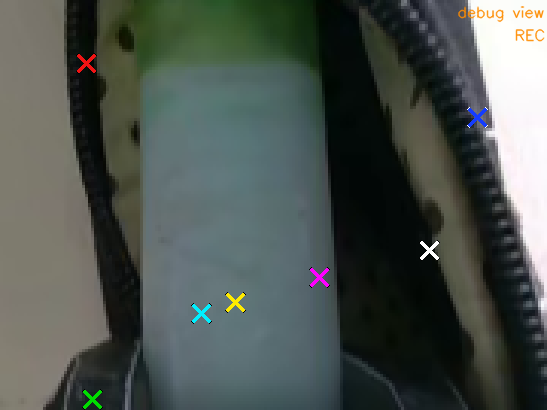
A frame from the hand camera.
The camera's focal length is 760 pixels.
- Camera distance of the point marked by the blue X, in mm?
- roughly 74 mm
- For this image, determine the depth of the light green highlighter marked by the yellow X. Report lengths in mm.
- roughly 82 mm
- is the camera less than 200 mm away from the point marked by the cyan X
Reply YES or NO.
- YES
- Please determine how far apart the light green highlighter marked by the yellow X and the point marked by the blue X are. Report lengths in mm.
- roughly 31 mm
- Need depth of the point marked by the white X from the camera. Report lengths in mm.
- roughly 85 mm
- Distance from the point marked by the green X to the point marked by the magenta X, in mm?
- roughly 29 mm
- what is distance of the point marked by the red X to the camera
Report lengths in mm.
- roughly 96 mm
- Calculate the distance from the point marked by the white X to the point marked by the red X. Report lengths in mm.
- roughly 48 mm
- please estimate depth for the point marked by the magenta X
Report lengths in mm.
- roughly 85 mm
